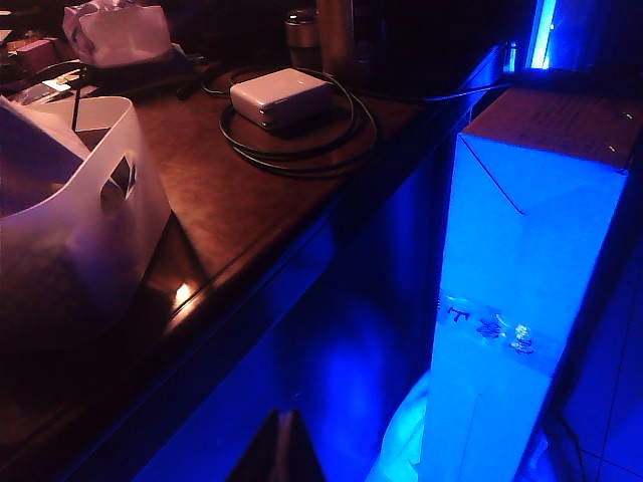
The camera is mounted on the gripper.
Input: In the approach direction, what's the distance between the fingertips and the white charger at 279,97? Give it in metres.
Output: 0.384 m
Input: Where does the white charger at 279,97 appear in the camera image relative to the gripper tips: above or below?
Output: above
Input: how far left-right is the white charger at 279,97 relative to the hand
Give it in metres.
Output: left 0.045 m
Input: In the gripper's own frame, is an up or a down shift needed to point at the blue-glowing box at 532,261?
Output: down
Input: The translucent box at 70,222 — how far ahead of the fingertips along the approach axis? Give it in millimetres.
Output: 124 mm
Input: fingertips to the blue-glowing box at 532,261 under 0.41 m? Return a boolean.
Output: true
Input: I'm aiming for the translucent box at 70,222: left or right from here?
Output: left
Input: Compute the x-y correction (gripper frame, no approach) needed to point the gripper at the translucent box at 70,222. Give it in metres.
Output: left 0.114 m, down 0.024 m
